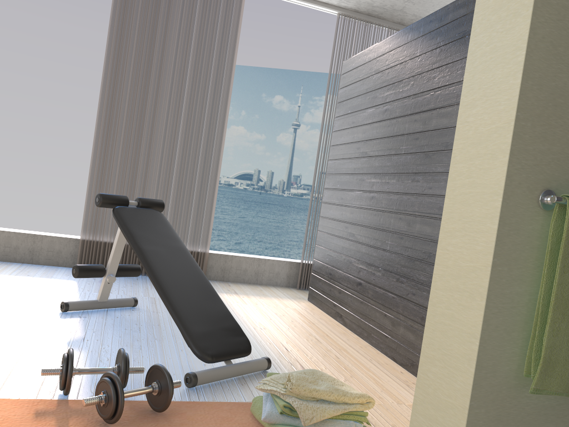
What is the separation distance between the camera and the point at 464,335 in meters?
1.10

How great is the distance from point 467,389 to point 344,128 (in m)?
3.25

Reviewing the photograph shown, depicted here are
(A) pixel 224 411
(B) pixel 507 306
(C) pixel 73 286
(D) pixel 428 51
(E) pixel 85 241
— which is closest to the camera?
(B) pixel 507 306

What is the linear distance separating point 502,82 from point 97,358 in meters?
2.07

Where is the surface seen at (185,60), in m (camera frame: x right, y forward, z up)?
(-0.88, 4.39, 1.36)

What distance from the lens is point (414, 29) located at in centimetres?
324

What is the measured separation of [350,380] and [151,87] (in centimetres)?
306

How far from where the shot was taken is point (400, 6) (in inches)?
178

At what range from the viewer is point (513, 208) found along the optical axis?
1.05 m

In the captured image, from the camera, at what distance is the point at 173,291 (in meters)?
2.47

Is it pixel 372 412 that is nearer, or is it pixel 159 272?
pixel 372 412

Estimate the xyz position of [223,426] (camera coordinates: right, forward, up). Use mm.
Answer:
(-226, 1828, -790)

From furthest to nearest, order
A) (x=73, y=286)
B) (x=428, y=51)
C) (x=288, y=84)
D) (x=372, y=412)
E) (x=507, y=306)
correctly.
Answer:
(x=288, y=84) > (x=73, y=286) > (x=428, y=51) > (x=372, y=412) > (x=507, y=306)

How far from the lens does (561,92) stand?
107 cm

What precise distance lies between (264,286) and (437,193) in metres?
2.44

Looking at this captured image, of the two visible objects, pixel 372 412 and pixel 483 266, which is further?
pixel 372 412

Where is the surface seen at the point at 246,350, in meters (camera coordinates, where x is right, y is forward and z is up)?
(-0.19, 2.40, -0.67)

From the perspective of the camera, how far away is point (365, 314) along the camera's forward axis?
3.36 metres

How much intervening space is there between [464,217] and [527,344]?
12.2 inches

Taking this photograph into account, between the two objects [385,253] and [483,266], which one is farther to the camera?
[385,253]

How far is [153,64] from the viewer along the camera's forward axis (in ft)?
14.2

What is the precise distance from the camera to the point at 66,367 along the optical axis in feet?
6.09

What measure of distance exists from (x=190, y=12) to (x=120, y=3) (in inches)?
23.4
